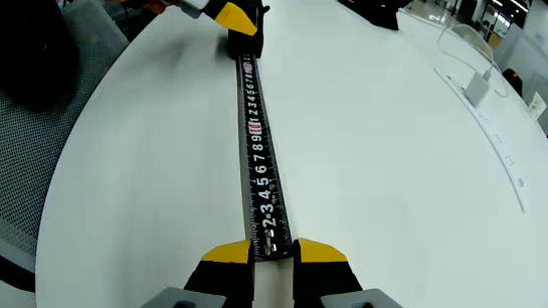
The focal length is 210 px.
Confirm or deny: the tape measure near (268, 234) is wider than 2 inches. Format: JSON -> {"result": false}
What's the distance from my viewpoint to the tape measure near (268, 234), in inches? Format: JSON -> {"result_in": 4.5}
